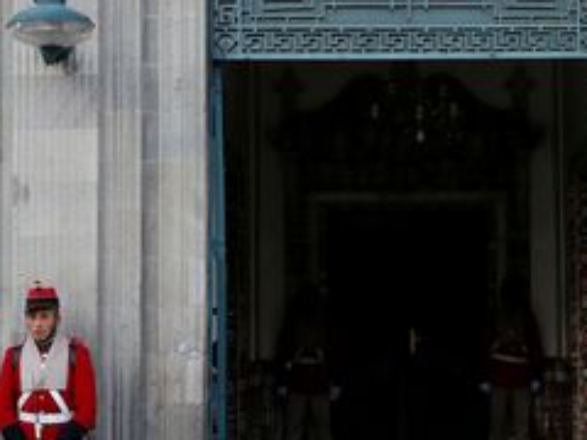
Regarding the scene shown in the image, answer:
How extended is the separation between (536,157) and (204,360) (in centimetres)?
596

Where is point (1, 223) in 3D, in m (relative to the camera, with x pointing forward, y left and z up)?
(8.30, 1.75, -0.03)

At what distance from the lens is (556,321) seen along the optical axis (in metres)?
12.9

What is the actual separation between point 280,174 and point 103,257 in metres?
5.49

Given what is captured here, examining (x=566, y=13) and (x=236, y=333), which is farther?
(x=236, y=333)

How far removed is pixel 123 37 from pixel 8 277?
1.61 m

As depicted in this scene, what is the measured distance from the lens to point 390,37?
8461 millimetres

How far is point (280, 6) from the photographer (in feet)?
28.0

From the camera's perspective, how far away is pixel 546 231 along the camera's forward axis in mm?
13143

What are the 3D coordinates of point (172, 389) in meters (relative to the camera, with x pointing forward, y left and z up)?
(8.23, 0.73, -1.03)

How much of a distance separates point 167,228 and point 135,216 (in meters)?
0.21

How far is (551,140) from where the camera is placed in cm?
1303

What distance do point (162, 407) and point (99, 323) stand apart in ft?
2.09

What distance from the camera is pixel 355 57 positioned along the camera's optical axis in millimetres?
8437

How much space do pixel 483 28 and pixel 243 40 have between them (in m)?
1.51

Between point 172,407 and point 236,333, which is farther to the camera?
point 236,333

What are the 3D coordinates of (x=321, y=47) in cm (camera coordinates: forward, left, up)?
(850, -18, 108)

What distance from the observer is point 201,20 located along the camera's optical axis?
8.41 m

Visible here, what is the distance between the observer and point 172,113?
837 centimetres

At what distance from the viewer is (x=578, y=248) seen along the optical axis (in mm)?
11100
